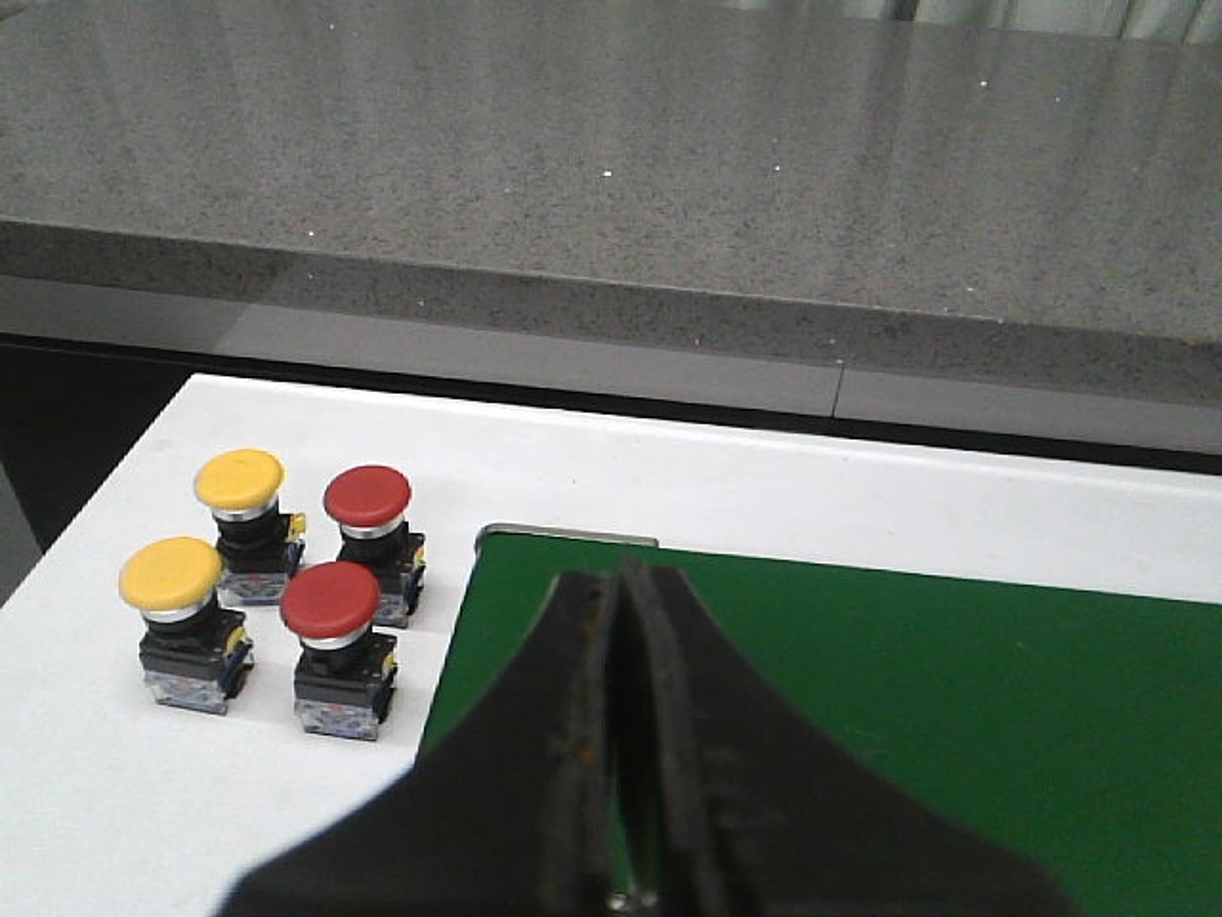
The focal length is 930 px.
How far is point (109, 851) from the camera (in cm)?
35.9
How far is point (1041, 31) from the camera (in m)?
0.998
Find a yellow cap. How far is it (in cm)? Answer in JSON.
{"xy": [172, 574], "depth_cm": 37.4}
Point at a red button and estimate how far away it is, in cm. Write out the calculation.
Position in the image: (333, 597)
Edge pixels: (281, 600), (379, 600)
Span in pixels = 379 - 281 = 98 px
Real span ≈ 3.7 cm
Depth = focal length * real span / span in pixels = 930 * 3.7 / 98 = 35.1 cm
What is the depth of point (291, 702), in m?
0.415
